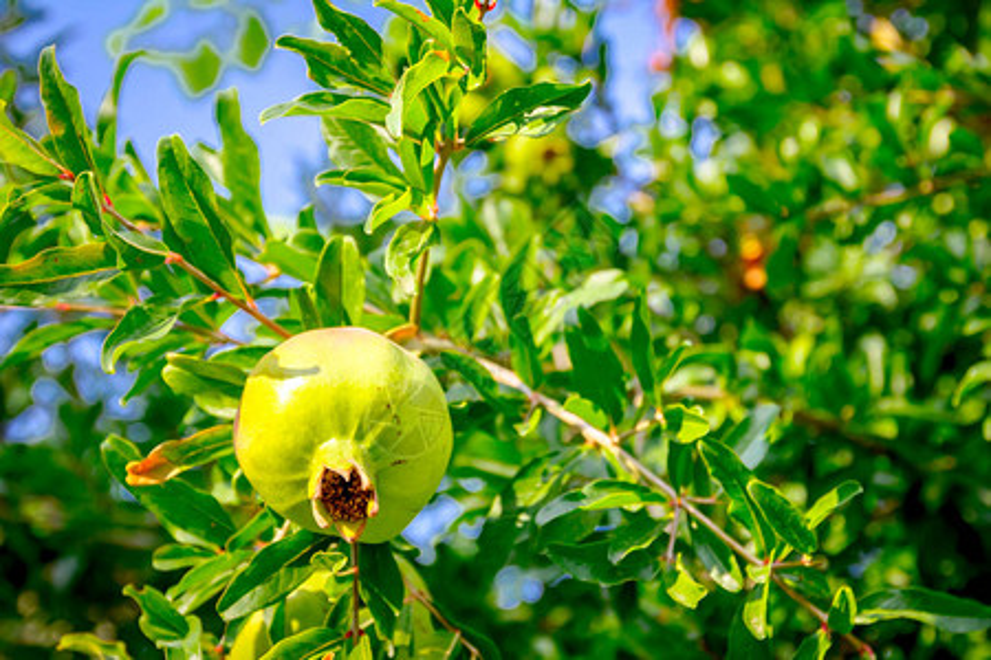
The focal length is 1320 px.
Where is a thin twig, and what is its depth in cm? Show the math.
Pixel: (208, 280)
Endpoints: (104, 207), (291, 335)
Apparent size = √((291 − 104)² + (335 − 207)²) = 227 px
Physical size ≈ 8.2 cm
Distance from the camera = focal length × physical size ÷ apparent size = 1320 × 8.2 ÷ 227 = 47.7 cm
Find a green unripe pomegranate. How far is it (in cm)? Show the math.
Pixel: (344, 432)
Endpoints: (256, 368), (430, 496)
Apparent size = √((430 − 256)² + (496 − 368)²) = 216 px
Physical size ≈ 6.7 cm
Distance from the camera = focal length × physical size ÷ apparent size = 1320 × 6.7 ÷ 216 = 40.9 cm
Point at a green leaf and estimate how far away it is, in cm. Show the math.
Pixel: (194, 214)
Endpoints: (161, 139), (232, 291)
Apparent size = √((232 − 161)² + (291 − 139)²) = 168 px
Physical size ≈ 5.8 cm
Distance from the camera = focal length × physical size ÷ apparent size = 1320 × 5.8 ÷ 168 = 45.6 cm
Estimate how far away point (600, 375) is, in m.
0.500
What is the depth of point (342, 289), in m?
0.466
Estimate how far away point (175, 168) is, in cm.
45.2
